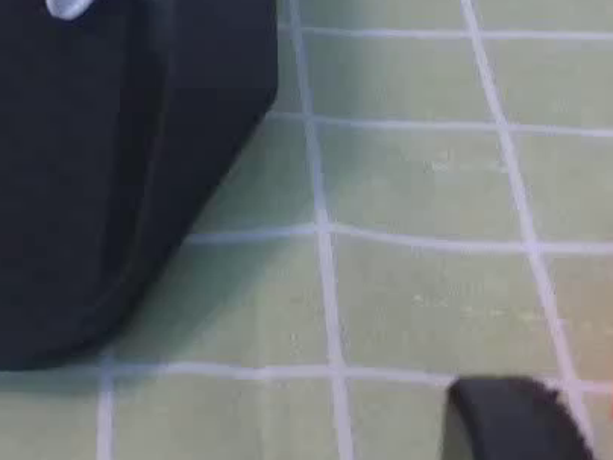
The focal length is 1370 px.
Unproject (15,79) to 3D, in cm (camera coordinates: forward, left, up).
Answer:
(36.3, 7.8, 4.0)

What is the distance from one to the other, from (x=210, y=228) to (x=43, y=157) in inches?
1.83

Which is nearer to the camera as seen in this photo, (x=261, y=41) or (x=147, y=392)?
(x=147, y=392)

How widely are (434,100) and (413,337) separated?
0.09m

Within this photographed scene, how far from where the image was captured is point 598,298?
0.34 meters

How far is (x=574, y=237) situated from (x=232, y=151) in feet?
0.29

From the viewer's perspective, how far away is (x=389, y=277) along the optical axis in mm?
334

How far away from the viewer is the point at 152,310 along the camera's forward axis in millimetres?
316

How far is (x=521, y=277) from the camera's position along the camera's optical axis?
0.34 m

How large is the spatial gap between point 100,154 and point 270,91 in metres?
0.05

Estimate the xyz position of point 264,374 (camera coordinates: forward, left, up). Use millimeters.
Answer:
(308, 9, -32)

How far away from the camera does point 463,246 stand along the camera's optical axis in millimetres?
344

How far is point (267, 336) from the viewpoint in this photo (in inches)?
12.44

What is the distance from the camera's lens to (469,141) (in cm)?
37.3

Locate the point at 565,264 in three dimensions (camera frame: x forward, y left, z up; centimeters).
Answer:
(34.4, -6.1, -0.8)

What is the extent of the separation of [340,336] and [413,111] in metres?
0.09

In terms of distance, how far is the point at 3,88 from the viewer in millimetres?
361

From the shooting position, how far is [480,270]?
339mm

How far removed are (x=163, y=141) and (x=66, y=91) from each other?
52 mm
